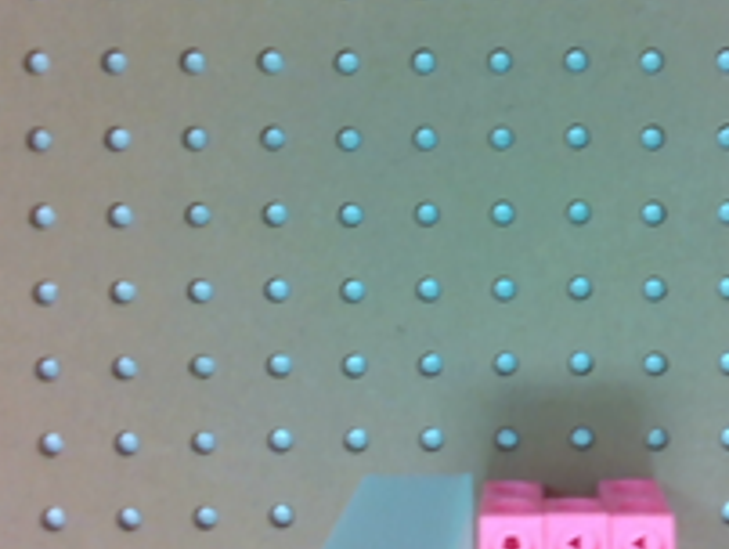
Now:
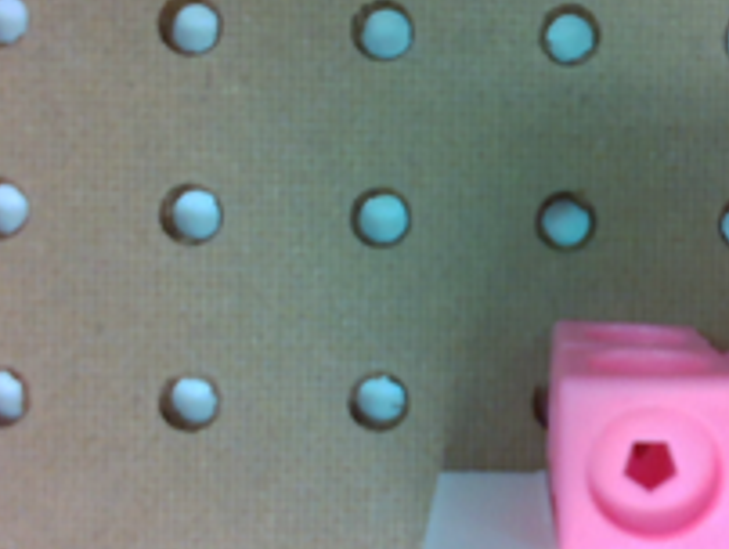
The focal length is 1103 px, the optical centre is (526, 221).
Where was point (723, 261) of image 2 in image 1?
[572, 453]
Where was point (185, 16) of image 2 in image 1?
[351, 359]
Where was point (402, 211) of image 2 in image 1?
[439, 436]
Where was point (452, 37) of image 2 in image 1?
[458, 367]
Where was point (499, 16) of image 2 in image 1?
[477, 358]
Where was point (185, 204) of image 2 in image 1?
[352, 435]
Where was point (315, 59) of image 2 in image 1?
[403, 378]
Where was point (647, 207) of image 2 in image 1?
[539, 433]
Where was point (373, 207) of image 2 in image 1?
[428, 435]
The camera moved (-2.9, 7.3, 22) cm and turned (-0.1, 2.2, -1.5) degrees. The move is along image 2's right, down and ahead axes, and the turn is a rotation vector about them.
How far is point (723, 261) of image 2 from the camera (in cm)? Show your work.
In image 1: (572, 453)
Lens distortion: small
Without the rotation = (572, 453) rotated by (0.1, -2.2, 1.5) degrees = (524, 451)
Shift in x = 524 - 723 = -199 px
Pixels from centre = 524 - 526 = -2 px
Depth = (focal length * move right - pixels from centre * move ahead) / shift = (1103 * (-2.9) - (-2) * 22) / (-199) = (-3198.7 - (-44)) / (-199) = -3154.7 / (-199) = 15.9 cm
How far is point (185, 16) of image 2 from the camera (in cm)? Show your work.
In image 1: (351, 359)
Lens distortion: small
Without the rotation = (351, 359) rotated by (0.1, -2.2, 1.5) degrees = (304, 353)
Shift in y = 353 - 16 = 337 px
Pixels from centre = 353 - 221 = 132 px
Depth = (focal length * move down - pixels from centre * move ahead) / shift = (1103 * 7.3 - 132 * 22) / 337 = (8051.9 - 2904) / 337 = 5147.9 / 337 = 15.3 cm
